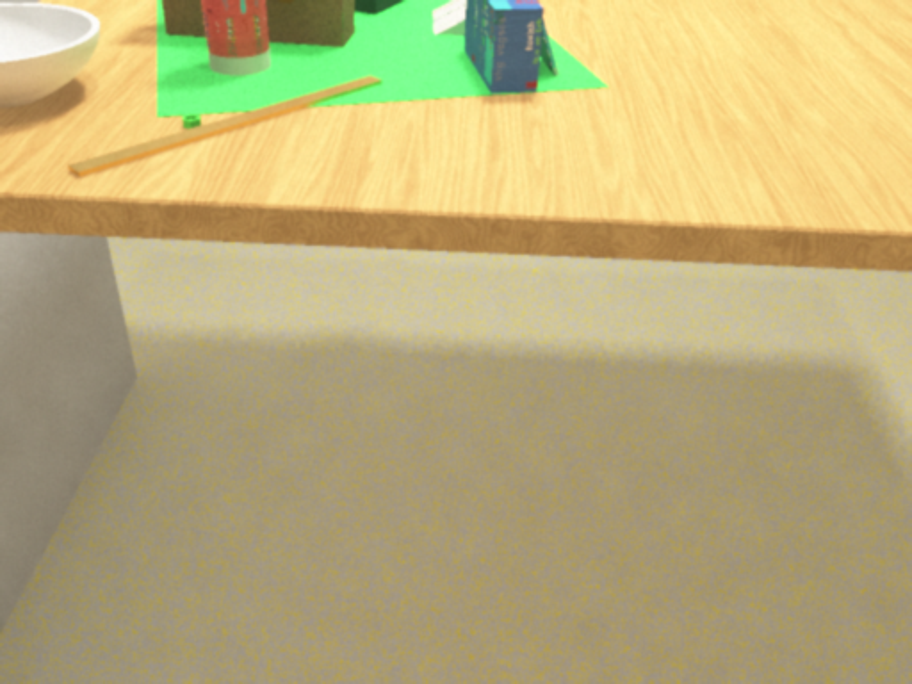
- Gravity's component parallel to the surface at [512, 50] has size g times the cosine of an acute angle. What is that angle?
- approx. 0°
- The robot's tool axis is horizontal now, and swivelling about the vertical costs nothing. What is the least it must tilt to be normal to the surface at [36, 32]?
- approx. 38°
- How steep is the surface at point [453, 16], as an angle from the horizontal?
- approx. 26°
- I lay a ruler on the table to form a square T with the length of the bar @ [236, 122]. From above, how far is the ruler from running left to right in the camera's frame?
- approx. 42°
